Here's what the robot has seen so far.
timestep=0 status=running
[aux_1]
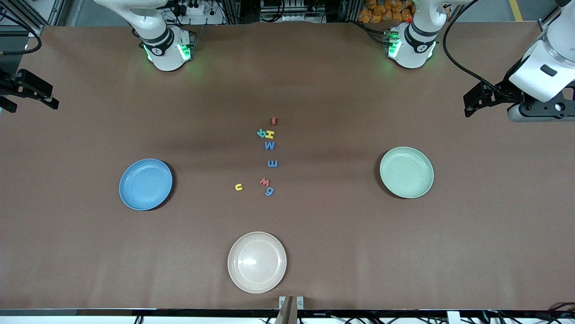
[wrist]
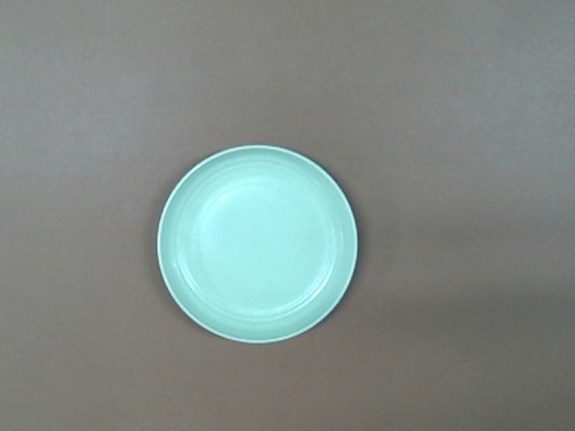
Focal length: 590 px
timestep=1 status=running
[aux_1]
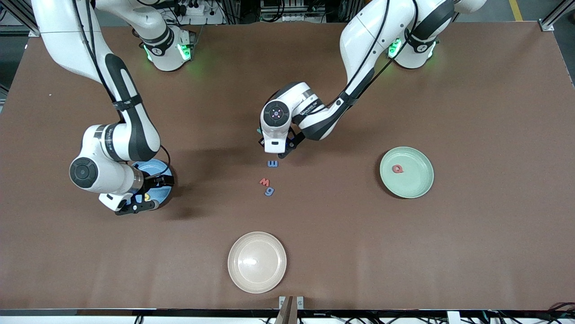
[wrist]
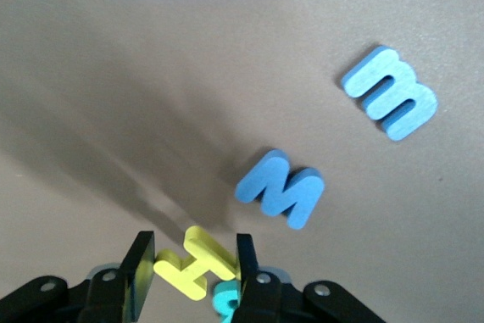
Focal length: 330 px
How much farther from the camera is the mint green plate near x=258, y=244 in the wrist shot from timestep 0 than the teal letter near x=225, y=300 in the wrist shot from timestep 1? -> 41.6 cm
